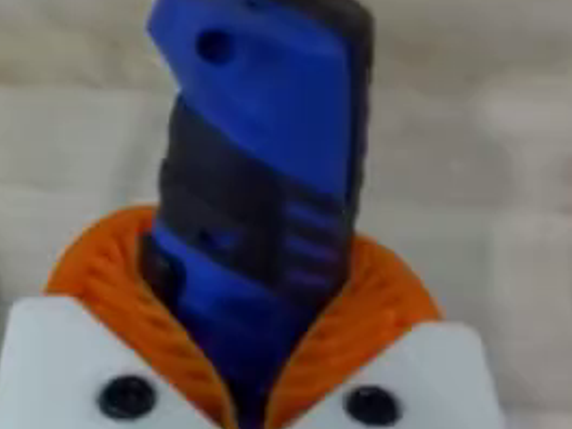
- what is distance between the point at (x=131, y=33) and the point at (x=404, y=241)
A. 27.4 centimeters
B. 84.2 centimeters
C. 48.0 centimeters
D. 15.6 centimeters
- D. 15.6 centimeters
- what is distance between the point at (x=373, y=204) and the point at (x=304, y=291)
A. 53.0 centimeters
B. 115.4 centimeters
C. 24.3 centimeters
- C. 24.3 centimeters
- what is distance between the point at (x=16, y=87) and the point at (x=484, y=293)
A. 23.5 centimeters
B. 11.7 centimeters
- A. 23.5 centimeters
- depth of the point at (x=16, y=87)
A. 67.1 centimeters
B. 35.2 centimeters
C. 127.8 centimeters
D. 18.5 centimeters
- B. 35.2 centimeters
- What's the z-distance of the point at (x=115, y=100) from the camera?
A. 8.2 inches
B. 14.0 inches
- B. 14.0 inches
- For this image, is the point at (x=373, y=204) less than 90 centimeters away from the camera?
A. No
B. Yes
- B. Yes
